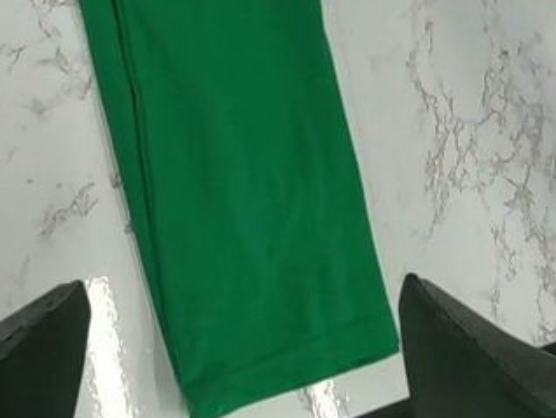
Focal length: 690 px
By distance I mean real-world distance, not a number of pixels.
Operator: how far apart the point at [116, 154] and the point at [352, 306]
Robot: 17.0 cm
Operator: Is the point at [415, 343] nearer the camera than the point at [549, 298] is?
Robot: Yes
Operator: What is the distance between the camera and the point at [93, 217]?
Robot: 35.5 cm
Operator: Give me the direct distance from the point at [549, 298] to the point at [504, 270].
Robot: 5.5 cm
